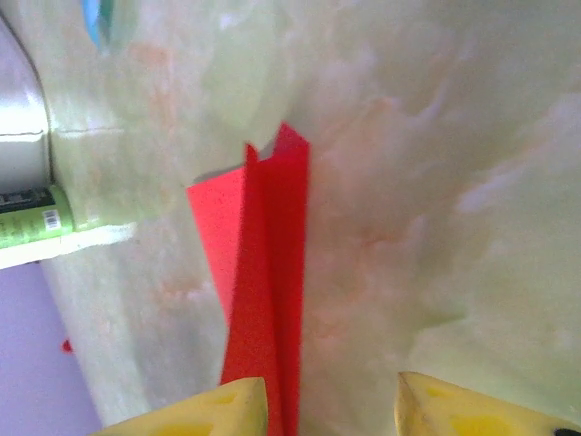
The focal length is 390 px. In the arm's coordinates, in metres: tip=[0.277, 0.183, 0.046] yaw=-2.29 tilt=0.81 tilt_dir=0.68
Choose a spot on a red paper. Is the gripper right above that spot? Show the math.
Red paper: at (250, 210)
Going straight down, the gripper lands at: (412, 337)
Offset right in the image ≈ -0.058 m
Offset up in the image ≈ 0.033 m
Image right, in the arm's axes = (cos(yaw), sin(yaw)) = (cos(-2.29), sin(-2.29)) = (-0.659, -0.752)
Image up, in the arm's axes = (-sin(yaw), cos(yaw)) = (0.752, -0.659)
Move = offset right × image right + offset up × image up = -0.058 × (-0.659, -0.752) + 0.033 × (0.752, -0.659) = (0.063, 0.022) m
Goal = tip + move = (0.277, 0.183) + (0.063, 0.022) = (0.340, 0.205) m
Length of the move = √(0.063² + 0.022²) = 0.067 m
Lined up (within 0.02 m)? 0.067 ≥ 0.02, so no
